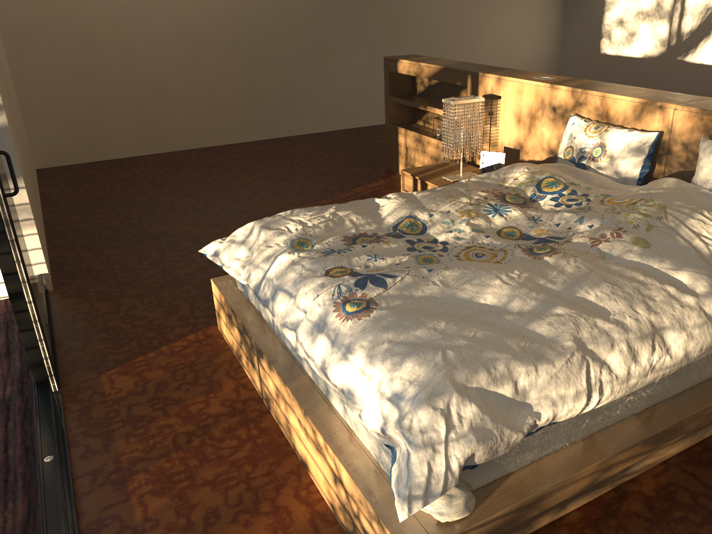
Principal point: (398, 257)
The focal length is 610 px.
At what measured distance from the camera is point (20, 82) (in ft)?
18.0

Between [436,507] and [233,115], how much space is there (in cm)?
572

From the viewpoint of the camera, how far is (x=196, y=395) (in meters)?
2.49

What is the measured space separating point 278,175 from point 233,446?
356 centimetres

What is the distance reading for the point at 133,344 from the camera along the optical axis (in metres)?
2.86

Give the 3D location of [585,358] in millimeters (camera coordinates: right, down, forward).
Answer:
(521, 281, 1715)

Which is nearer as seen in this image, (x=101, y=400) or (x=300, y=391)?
(x=300, y=391)

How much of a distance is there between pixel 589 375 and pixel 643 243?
0.75 metres

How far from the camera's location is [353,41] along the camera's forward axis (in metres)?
6.91

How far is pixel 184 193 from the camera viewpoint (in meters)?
5.00

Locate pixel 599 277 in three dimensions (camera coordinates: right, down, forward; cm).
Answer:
(66, 7, 203)

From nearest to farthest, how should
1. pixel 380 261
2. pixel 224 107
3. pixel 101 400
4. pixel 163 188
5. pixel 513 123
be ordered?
1. pixel 380 261
2. pixel 101 400
3. pixel 513 123
4. pixel 163 188
5. pixel 224 107

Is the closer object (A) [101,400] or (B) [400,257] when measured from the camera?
(B) [400,257]

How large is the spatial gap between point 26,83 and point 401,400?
5.51 metres

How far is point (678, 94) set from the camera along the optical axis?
319cm

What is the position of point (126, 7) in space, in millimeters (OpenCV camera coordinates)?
(-2521, -2317, 5685)

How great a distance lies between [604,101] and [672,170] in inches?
21.5

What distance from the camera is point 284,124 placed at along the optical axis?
683cm

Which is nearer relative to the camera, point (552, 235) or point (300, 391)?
point (300, 391)

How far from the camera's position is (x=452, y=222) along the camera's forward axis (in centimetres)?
258

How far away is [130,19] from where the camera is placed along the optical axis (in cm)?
573

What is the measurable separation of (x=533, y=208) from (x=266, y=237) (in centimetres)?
117

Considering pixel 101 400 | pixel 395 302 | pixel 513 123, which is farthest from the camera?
pixel 513 123
